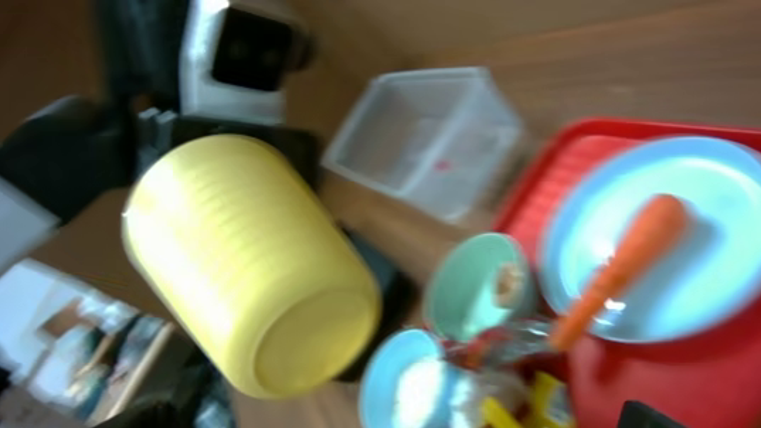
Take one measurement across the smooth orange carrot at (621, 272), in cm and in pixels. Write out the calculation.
True size ≈ 14.3 cm
Edge pixels: (560, 349), (679, 200)
Apparent size = sqrt((679 - 560)^2 + (349 - 200)^2) = 191 px
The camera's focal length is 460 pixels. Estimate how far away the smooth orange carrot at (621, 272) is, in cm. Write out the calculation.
Depth = focal length * true size / apparent size = 460 * 14.3 / 191 = 34.4 cm
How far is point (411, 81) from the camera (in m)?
0.706
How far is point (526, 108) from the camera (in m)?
0.603
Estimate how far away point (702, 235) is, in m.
0.350
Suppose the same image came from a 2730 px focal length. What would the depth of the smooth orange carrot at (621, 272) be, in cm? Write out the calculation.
Depth = focal length * true size / apparent size = 2730 * 14.3 / 191 = 204.4 cm
